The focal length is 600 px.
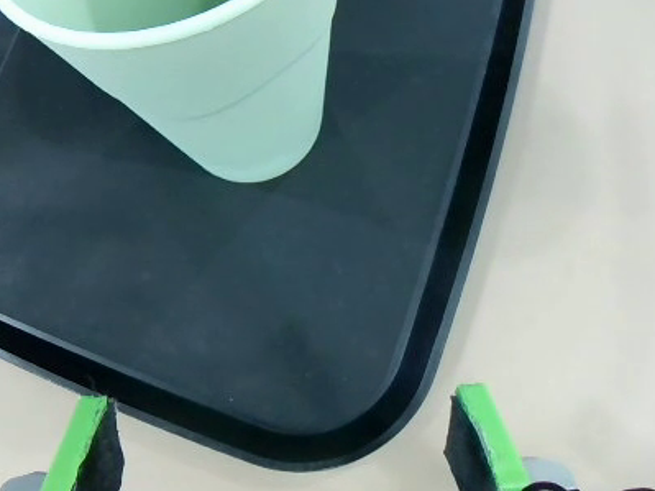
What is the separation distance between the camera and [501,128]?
0.251 metres

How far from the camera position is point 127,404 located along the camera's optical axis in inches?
9.42

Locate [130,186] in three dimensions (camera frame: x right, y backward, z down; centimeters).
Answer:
(-9.0, -26.2, -2.7)

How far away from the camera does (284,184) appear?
0.260 metres

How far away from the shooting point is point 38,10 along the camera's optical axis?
0.401ft

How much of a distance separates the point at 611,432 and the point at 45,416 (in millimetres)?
264

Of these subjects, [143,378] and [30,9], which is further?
[143,378]

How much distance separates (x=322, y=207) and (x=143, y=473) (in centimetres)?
14.5

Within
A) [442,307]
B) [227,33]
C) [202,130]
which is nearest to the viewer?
[227,33]

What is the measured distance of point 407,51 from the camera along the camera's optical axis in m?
0.267

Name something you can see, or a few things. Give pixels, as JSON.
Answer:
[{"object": "tumbler", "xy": [191, 20]}]

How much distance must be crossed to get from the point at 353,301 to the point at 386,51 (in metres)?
0.116

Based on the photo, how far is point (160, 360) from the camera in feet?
0.824

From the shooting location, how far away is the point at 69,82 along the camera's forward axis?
270 mm

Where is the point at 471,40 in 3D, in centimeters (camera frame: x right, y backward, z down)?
(7.0, -26.8, -9.7)

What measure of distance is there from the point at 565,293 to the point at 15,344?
0.830 feet

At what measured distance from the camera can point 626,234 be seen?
10.09 inches

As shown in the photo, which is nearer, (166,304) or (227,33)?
(227,33)
